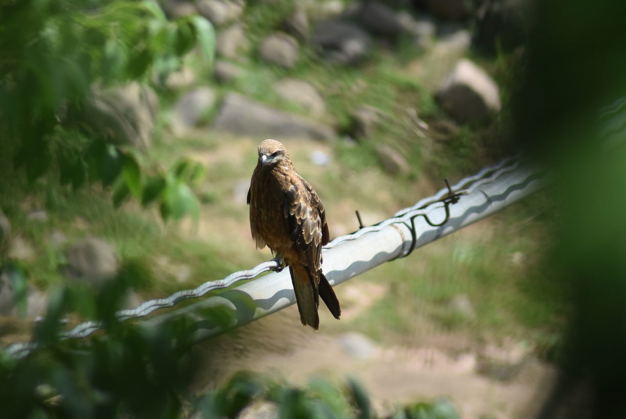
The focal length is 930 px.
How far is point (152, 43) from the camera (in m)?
2.171
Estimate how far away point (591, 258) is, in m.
1.174
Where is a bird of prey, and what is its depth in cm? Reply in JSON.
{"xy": [291, 228], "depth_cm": 240.8}
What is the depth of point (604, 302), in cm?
119.2
